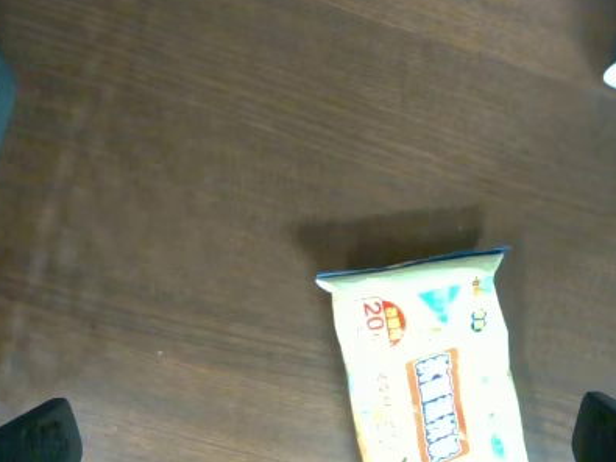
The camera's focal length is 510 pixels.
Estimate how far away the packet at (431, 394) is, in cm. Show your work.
True size: about 11.7 cm
Opposite edges: (353, 405), (511, 384)
Size in the image = sqrt((511 - 353)^2 + (405 - 384)^2) = 159 px
Distance = focal length * true size / size in the image = 510 * 11.7 / 159 = 37.5 cm
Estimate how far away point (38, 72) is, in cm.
35.7
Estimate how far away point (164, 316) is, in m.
0.370
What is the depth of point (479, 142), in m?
0.387
